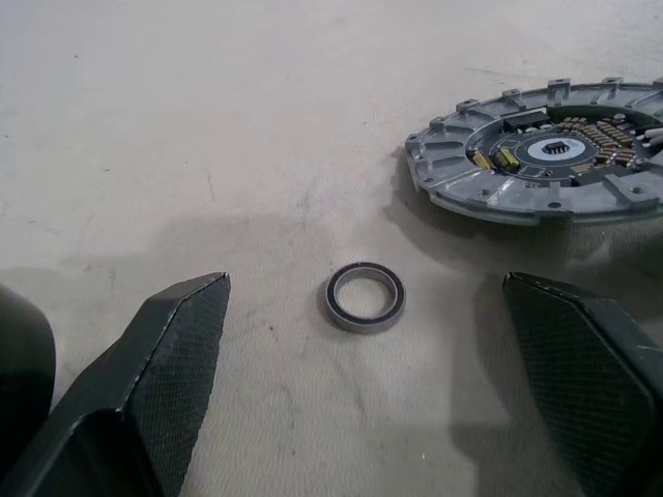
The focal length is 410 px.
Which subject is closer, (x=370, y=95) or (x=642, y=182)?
(x=642, y=182)

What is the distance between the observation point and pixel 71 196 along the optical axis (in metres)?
0.15

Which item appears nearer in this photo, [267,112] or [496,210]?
[496,210]

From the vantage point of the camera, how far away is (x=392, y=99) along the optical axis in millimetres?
181

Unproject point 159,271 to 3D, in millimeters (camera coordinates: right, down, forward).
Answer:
(-53, 7, 126)

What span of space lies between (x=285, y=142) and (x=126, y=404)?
0.13m

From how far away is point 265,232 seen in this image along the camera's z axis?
5.28 inches

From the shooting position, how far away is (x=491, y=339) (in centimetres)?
10.1

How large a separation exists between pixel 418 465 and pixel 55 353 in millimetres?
97

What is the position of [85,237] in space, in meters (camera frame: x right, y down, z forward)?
(-0.085, -0.004, 0.139)

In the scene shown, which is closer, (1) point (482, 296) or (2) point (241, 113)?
(1) point (482, 296)

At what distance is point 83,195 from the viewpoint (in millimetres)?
155

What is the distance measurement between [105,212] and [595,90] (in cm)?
18.0

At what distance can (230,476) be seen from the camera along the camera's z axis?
84 millimetres

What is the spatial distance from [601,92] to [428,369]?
0.12 meters

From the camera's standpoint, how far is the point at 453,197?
114 mm

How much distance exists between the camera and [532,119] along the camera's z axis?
5.52 inches
